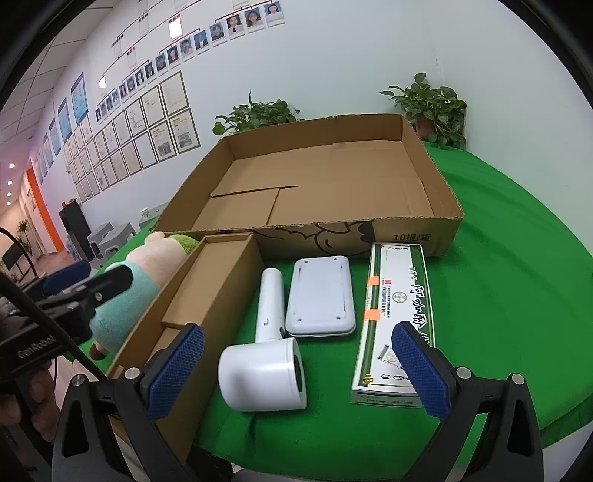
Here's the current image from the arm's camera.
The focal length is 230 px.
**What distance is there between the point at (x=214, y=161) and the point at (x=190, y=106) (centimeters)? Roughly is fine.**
~127 cm.

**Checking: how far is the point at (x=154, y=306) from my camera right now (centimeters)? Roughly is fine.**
~22 cm.

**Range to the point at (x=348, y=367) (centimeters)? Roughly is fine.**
~19 cm.

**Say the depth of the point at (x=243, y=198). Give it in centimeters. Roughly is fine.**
~46 cm.

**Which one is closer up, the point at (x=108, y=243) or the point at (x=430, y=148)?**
The point at (x=430, y=148).

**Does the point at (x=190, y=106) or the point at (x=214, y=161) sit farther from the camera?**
The point at (x=190, y=106).

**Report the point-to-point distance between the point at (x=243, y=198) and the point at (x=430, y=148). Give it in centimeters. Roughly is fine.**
~85 cm.

